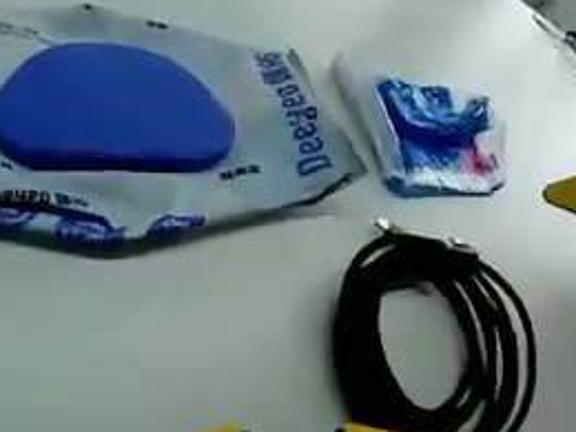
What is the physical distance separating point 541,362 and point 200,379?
0.681 feet

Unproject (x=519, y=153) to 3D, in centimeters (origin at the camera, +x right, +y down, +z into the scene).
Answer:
(22.2, -6.1, 41.0)

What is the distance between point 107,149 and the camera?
175 millimetres

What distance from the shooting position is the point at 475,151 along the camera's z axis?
34.3 cm

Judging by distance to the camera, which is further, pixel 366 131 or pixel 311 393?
pixel 366 131

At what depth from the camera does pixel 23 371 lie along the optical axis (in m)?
0.124

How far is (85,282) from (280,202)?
91 mm

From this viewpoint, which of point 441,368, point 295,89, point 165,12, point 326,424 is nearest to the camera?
point 326,424

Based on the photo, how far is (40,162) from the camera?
160mm

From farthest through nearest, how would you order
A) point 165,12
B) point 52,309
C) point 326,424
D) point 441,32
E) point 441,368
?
point 441,32, point 165,12, point 441,368, point 326,424, point 52,309

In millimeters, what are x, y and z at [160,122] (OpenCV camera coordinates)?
(-55, -41, 196)

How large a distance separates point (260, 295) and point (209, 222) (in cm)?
3.5

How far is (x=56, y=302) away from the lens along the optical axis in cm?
14.3

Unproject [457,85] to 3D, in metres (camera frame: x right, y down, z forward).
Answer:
(0.168, -0.131, 0.434)

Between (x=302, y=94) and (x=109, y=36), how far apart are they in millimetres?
104

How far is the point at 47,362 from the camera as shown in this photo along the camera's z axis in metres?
0.130

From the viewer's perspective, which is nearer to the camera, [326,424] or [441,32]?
[326,424]

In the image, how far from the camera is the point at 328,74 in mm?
316

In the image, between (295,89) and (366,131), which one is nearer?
(295,89)

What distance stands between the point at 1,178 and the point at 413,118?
0.786ft

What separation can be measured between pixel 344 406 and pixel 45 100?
0.172 m

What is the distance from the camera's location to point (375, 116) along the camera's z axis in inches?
10.63

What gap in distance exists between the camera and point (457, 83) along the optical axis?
1.433 ft
